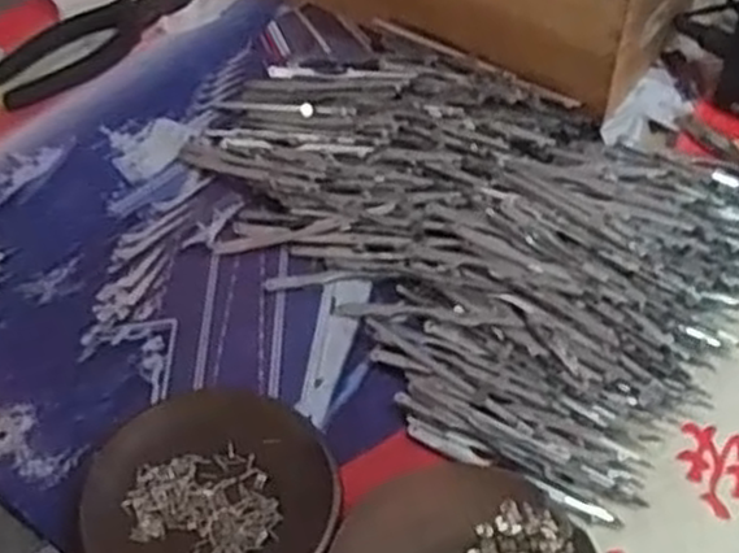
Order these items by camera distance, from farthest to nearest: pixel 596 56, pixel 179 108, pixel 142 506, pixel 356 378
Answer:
pixel 179 108, pixel 596 56, pixel 356 378, pixel 142 506

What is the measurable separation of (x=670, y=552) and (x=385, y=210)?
0.236 metres

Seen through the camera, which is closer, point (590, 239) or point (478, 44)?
point (590, 239)

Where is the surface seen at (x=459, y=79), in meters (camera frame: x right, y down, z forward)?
(0.056, -0.122, 0.604)

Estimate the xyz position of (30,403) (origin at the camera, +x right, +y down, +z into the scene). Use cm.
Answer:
(-17.0, 6.4, 48.8)

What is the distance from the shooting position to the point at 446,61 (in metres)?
0.619

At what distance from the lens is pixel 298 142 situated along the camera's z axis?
0.579 m

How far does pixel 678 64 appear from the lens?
65.1cm

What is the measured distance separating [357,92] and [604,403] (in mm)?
257

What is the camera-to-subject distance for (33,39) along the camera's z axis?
2.175 feet

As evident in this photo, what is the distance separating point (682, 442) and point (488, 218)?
0.155 metres

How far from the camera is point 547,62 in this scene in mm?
597

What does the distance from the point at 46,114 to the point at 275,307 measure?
0.727 ft

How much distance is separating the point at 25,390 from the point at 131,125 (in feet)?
0.662

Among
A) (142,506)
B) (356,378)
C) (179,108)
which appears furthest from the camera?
(179,108)

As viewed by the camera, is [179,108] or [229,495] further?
[179,108]

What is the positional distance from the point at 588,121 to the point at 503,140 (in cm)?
7.7

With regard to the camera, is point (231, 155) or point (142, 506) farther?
point (231, 155)

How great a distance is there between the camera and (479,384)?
0.468 meters

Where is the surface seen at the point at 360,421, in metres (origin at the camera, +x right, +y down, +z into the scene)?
(-0.004, 0.072, 0.474)

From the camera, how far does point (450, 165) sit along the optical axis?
0.553m

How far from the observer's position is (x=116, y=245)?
55.5 centimetres

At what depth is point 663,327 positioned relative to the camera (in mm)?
468
